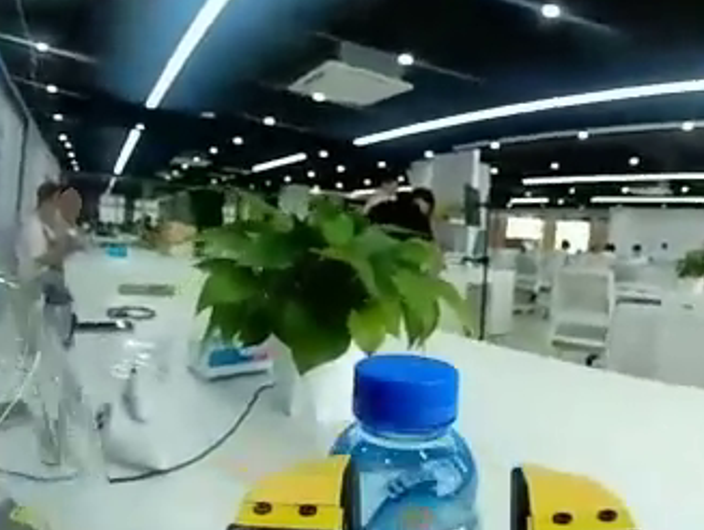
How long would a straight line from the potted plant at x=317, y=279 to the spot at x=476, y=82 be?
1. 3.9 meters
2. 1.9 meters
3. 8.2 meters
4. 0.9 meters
1

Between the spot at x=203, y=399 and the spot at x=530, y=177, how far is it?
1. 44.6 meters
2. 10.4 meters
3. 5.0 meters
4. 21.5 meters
3

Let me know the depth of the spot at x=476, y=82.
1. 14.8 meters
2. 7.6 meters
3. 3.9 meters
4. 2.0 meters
3

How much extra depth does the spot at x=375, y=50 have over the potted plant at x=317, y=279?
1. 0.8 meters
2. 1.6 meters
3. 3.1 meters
3

